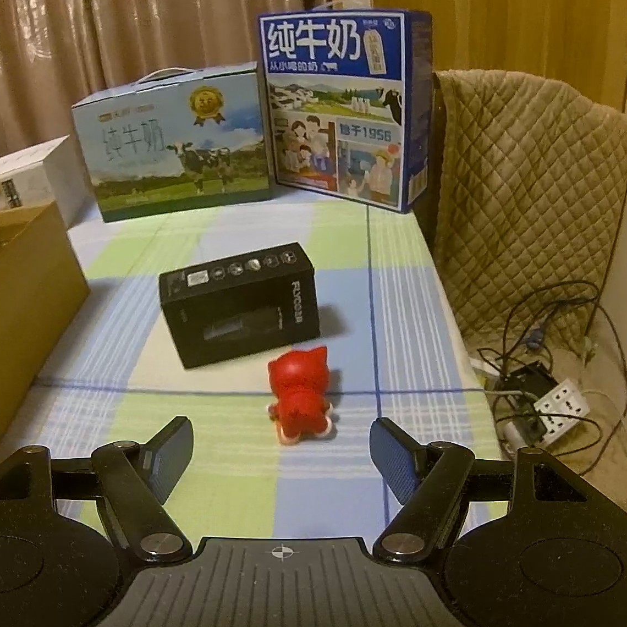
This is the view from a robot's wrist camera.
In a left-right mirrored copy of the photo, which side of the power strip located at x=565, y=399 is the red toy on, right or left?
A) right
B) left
A
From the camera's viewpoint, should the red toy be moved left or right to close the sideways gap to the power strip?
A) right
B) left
A
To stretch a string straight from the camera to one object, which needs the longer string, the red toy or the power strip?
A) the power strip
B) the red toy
A
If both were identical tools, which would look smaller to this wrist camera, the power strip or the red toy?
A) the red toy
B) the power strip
B
